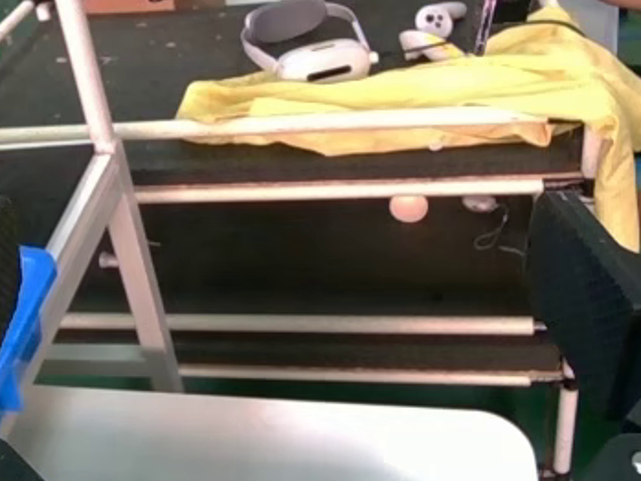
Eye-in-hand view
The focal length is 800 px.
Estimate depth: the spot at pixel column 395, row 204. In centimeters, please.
168.9
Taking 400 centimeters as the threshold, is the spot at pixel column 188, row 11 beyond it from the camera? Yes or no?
no
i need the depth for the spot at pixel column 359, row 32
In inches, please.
54.4
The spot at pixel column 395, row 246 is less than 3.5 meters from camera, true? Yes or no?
yes
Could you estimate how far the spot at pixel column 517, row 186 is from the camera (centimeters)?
115.9
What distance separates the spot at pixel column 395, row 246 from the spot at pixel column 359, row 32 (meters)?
0.459
